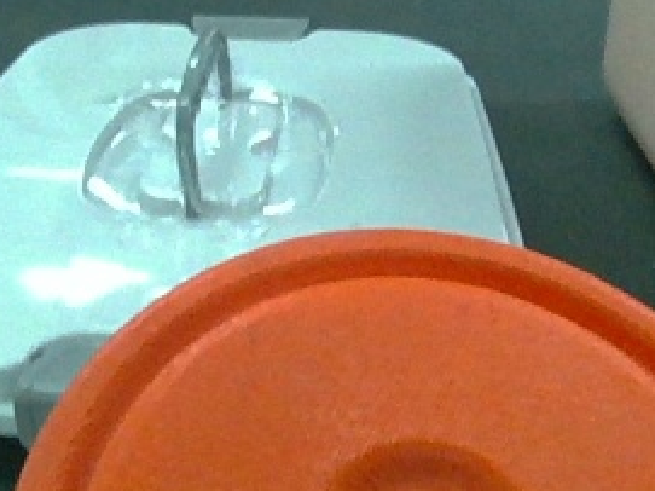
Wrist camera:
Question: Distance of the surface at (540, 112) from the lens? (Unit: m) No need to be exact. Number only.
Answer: 0.51

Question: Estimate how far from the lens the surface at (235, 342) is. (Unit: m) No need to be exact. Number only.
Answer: 0.07

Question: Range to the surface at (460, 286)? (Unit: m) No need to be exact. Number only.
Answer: 0.07

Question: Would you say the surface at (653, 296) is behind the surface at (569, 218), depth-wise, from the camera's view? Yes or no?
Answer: no

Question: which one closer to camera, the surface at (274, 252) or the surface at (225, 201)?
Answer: surface at (274, 252)

